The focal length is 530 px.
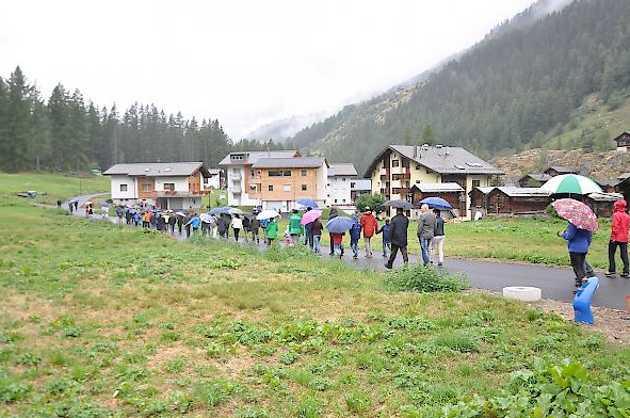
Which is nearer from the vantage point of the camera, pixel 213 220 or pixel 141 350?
pixel 141 350

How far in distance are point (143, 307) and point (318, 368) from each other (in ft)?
16.9

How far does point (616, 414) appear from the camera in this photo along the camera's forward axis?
4.60 meters

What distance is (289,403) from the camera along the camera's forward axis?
18.4 feet

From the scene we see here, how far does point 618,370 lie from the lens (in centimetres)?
621

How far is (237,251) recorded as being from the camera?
21734 millimetres

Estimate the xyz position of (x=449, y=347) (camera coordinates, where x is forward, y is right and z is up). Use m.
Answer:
(7.47, 1.92, -1.97)

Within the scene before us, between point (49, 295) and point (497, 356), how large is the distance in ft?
30.8

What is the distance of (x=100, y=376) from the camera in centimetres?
660

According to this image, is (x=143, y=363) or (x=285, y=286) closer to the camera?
(x=143, y=363)

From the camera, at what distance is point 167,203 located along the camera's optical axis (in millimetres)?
79082

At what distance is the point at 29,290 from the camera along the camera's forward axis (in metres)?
12.2

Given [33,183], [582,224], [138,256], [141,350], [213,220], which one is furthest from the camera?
[33,183]

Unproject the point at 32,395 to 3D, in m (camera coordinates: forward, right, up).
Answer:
(5.88, -3.13, -2.06)

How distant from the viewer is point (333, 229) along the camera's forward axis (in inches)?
758

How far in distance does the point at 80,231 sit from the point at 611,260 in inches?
1084

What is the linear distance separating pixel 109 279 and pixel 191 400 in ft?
30.4

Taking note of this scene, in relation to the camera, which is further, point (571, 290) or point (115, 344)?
point (571, 290)

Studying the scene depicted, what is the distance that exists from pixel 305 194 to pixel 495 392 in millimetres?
65070

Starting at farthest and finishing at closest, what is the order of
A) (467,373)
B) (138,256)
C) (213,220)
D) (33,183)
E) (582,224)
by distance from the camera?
(33,183), (213,220), (138,256), (582,224), (467,373)

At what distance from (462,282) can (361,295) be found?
2828 millimetres

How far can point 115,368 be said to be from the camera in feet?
22.6

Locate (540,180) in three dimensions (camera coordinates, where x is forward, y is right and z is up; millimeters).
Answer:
(78725, 34023, 4242)
